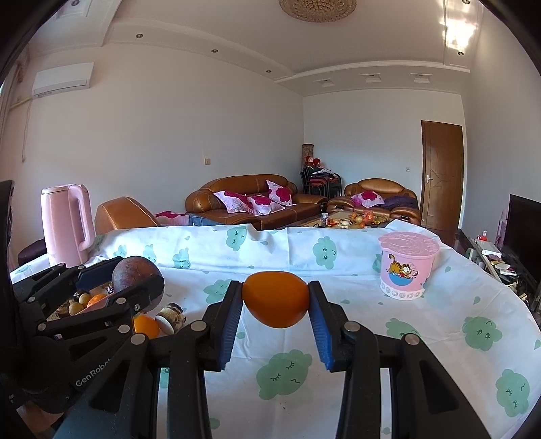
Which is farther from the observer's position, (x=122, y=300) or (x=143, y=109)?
(x=143, y=109)

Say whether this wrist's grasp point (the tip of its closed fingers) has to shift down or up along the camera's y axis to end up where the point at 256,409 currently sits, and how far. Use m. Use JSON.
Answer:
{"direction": "down", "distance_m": 0.113}

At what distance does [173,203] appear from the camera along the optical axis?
2375 mm

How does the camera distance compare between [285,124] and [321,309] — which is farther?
[285,124]

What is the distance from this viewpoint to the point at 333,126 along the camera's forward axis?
12.629 feet

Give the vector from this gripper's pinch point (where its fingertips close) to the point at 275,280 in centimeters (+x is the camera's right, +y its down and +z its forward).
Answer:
(0.0, -1.1, -1.9)

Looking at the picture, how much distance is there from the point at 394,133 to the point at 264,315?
4315 mm

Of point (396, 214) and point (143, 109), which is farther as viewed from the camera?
point (396, 214)

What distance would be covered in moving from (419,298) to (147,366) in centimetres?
34.9

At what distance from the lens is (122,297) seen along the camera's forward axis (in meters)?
0.10

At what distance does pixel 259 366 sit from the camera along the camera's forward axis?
0.579 feet

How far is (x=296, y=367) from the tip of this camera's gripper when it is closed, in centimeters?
10.9

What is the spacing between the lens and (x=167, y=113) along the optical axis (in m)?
2.03

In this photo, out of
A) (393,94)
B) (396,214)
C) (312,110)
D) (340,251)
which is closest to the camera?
(340,251)

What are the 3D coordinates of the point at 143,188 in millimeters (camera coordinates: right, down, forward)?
(-1497, -505, 2024)

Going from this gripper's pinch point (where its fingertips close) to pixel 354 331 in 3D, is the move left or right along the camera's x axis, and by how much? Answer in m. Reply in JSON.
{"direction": "right", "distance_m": 0.030}

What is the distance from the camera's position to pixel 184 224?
1412mm

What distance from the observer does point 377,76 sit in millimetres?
2590

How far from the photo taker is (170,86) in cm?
193.5

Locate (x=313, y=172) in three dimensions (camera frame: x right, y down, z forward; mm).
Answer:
(794, -1167, 3851)

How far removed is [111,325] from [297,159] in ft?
14.54

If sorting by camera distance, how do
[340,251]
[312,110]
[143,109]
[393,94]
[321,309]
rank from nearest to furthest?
1. [321,309]
2. [340,251]
3. [143,109]
4. [393,94]
5. [312,110]

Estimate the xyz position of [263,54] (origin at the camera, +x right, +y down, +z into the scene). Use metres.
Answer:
(-0.149, -2.846, 2.393)

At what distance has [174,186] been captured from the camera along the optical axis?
92.37 inches

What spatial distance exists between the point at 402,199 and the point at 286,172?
223.4 centimetres

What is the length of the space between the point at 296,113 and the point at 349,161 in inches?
61.28

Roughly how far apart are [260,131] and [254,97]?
64.7 cm
